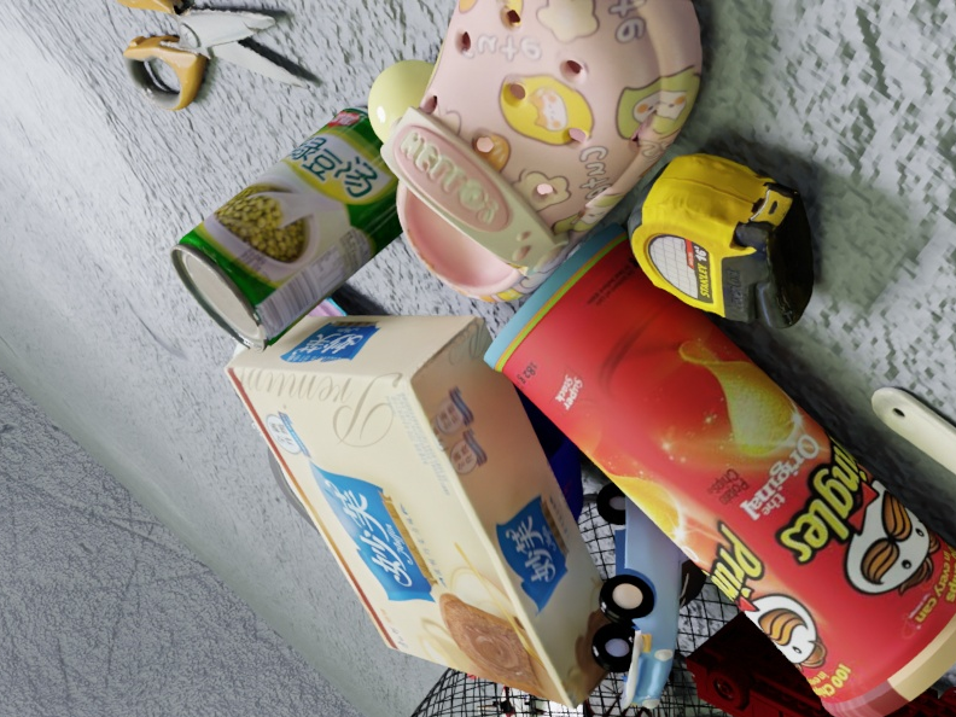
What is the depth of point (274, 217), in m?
0.520
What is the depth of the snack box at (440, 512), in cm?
57.6
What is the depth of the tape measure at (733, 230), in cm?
39.8
